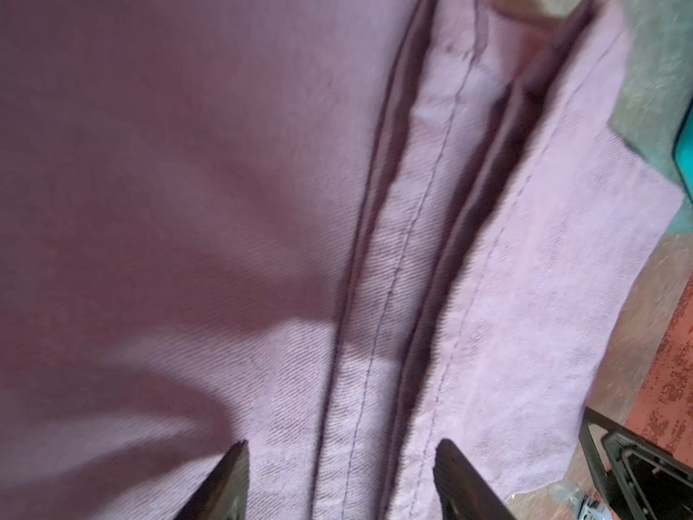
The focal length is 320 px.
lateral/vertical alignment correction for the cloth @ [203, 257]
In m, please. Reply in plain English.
You point straight at the cloth @ [203, 257] after moving 0.037 m left and 0.054 m up.

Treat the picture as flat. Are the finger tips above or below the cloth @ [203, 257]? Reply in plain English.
In the picture, the finger tips are below the cloth @ [203, 257].

